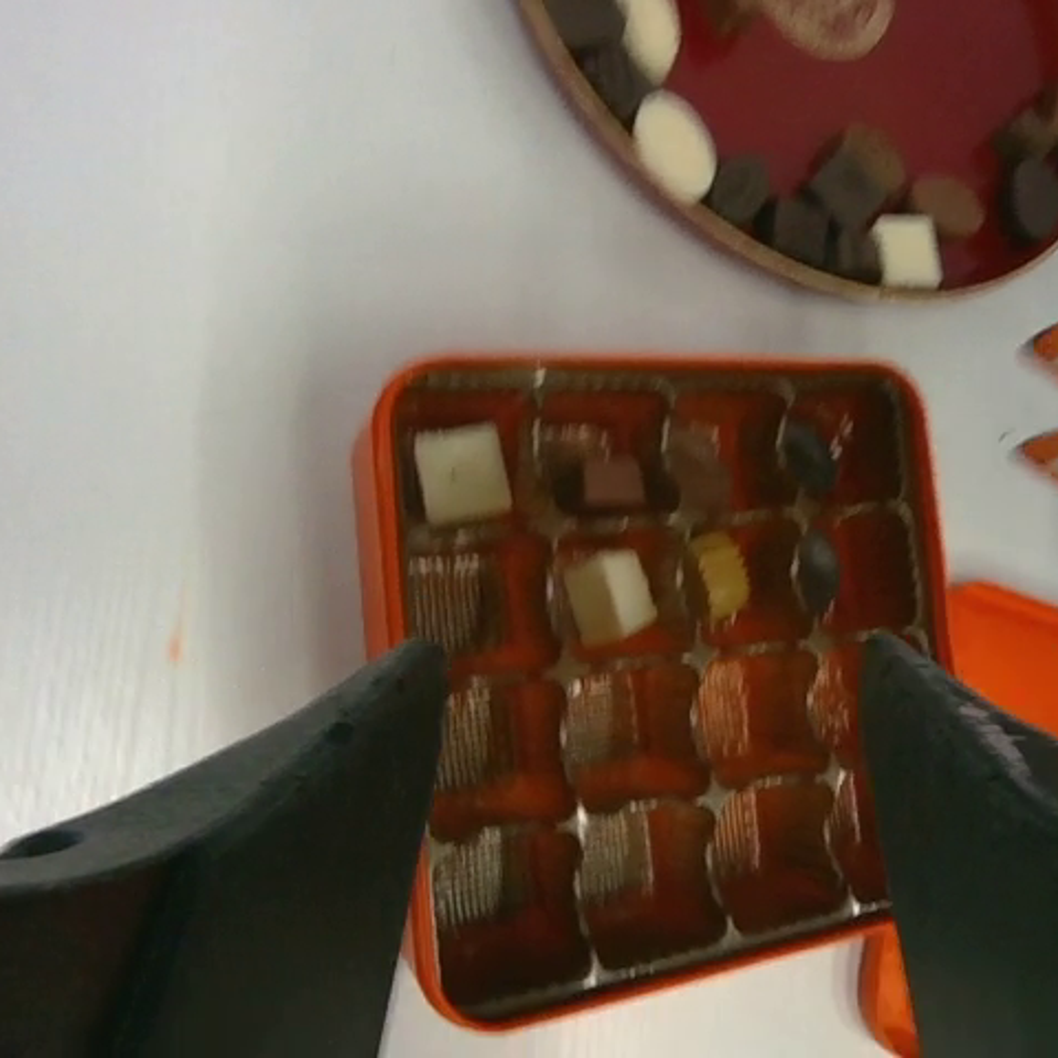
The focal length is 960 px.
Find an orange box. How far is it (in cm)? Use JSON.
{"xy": [649, 854], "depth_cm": 30.4}
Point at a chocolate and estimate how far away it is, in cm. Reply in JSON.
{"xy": [1032, 188], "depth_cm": 41.0}
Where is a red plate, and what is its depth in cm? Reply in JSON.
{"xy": [966, 60], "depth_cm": 42.6}
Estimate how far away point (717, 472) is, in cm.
31.5
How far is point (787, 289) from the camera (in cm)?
37.6
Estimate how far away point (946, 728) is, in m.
0.103
